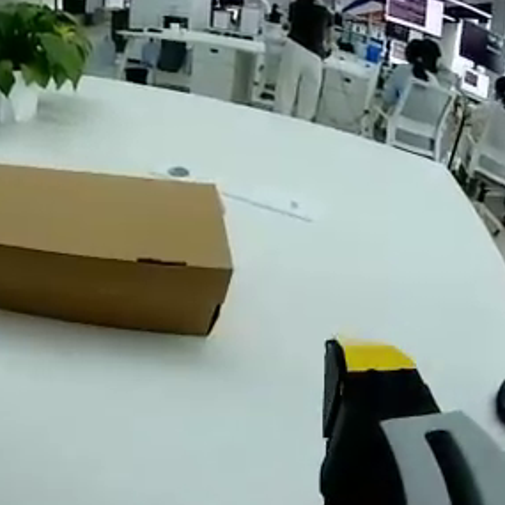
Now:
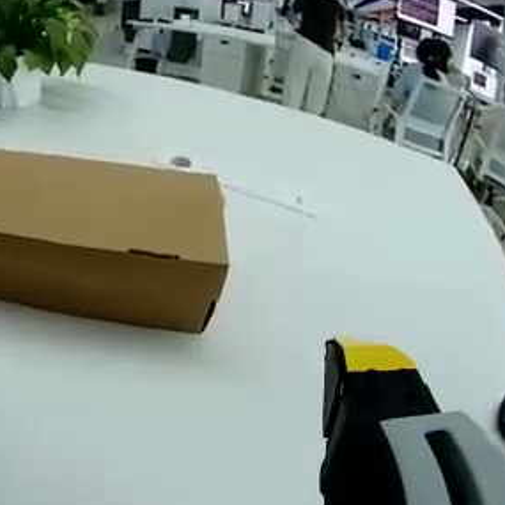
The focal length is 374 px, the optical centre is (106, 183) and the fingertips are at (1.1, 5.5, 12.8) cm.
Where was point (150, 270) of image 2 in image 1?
[156, 277]
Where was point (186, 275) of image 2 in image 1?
[192, 281]
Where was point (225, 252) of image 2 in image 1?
[229, 258]
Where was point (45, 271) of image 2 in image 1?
[55, 282]
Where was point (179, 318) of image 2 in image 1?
[185, 321]
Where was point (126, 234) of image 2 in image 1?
[134, 244]
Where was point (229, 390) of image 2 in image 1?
[235, 389]
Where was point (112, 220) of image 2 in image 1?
[118, 230]
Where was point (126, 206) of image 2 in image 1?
[132, 217]
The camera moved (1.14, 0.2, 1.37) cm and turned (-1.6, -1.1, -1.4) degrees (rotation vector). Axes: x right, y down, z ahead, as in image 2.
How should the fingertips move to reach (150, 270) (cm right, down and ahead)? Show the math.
In image 1: (156, 277)
Lens distortion: too large to triangulate
Depth by eye ~ 28.7 cm
Right of the camera ~ 3.4 cm
Down from the camera ~ 6.9 cm
Offset = (right, down, depth) - fingertips = (3.4, 6.9, 28.7) - (1.1, 5.5, 12.8) = (2.3, 1.4, 15.9) cm
Between the fingers? no
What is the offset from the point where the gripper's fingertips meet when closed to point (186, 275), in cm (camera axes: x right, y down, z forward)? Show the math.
In image 1: (192, 281)
Lens distortion: small
Without the rotation = (192, 281) rotated by (1.6, 1.1, 1.4) degrees = (197, 272)
Parallax in x = 197 - 186 = 11 px
Pixels from centre = 197 - 106 = 91 px
Depth = (focal length * move right - pixels from centre * move ahead) / parallax = (374 * 1.14 - 91 * 1.37) / 11 = (426.36 - 124.67) / 11 = 301.69 / 11 = 27.4 cm
Right of the camera ~ 6.1 cm
Down from the camera ~ 7.1 cm
Offset = (right, down, depth) - fingertips = (6.1, 7.1, 27.4) - (1.1, 5.5, 12.8) = (5.0, 1.6, 14.6) cm
Between the fingers? no
